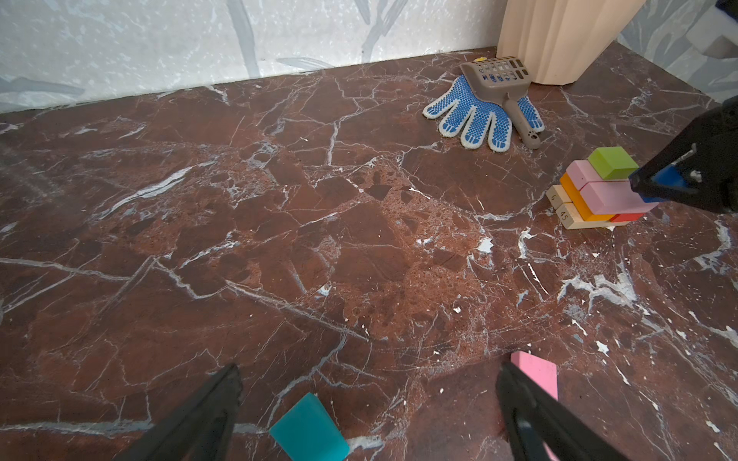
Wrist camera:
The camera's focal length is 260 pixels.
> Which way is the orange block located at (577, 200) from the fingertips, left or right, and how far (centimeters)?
Right: 23.4 cm.
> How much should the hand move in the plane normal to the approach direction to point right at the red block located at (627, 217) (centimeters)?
Right: 28.0 cm, down: 2.6 cm.
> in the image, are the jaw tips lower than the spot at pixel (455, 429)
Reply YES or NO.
NO.
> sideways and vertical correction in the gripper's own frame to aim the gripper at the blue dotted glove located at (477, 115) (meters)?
Right: 0.168 m, up: 0.056 m.
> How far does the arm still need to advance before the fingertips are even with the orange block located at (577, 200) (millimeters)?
204 mm.
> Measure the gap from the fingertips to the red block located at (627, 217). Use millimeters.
338 mm.
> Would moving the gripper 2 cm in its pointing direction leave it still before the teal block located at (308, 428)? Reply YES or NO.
YES.
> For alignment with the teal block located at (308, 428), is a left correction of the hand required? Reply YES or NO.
YES.
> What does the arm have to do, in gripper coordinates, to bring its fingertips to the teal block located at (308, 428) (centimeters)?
Left: 3.7 cm, down: 9.1 cm, forward: 3.2 cm.
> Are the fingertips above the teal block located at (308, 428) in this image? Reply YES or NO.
YES.
